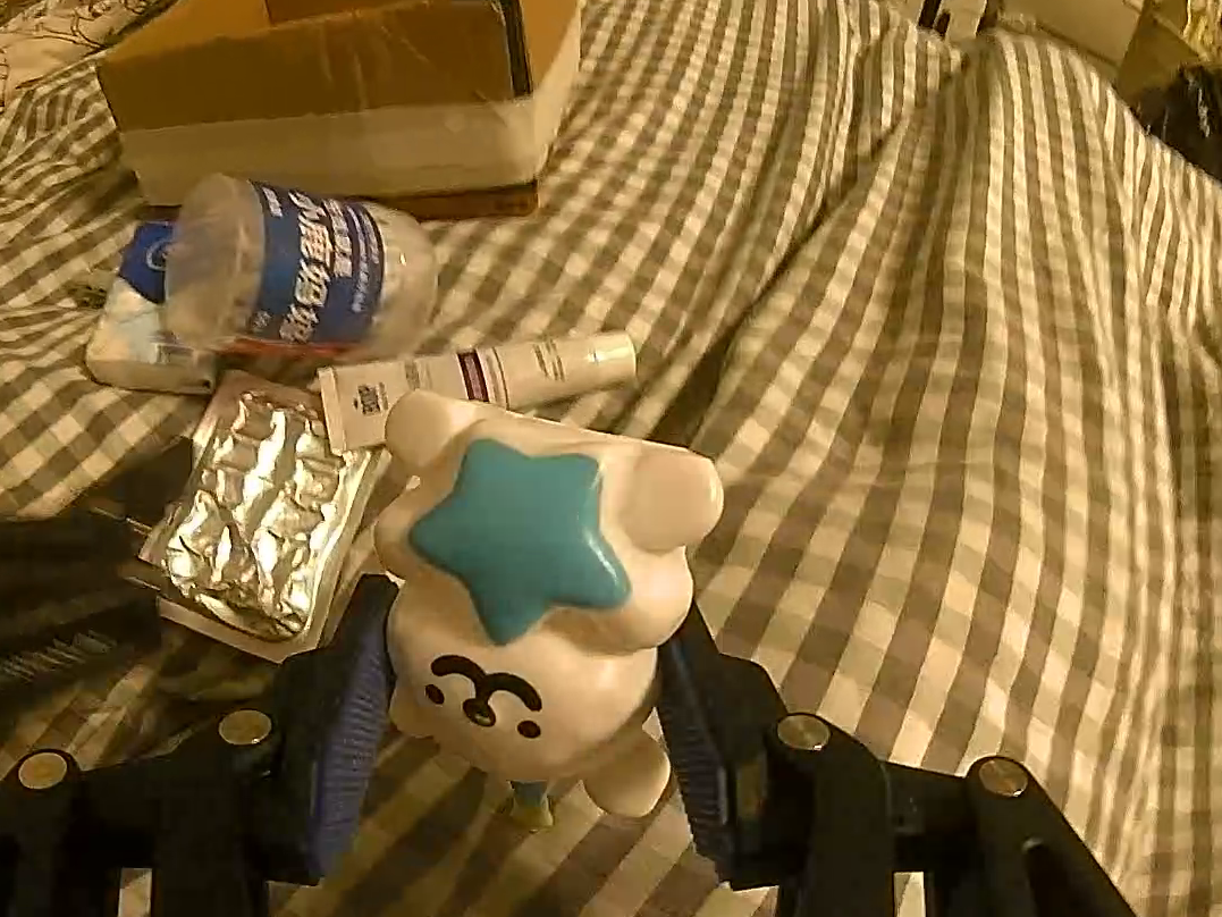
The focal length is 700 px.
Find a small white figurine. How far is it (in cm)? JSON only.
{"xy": [533, 543], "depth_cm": 8.8}
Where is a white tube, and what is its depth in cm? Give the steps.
Pixel: (527, 373)
Endpoints: (325, 412), (634, 354)
Size in pixels = sqrt((634 - 325)^2 + (412 - 354)^2) = 314 px
True size: about 11.6 cm
Depth = focal length * true size / size in pixels = 700 * 11.6 / 314 = 25.9 cm
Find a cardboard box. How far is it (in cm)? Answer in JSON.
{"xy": [413, 60], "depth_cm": 25.6}
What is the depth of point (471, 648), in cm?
9.3
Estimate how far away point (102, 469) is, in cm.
22.5
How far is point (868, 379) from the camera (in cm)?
23.3
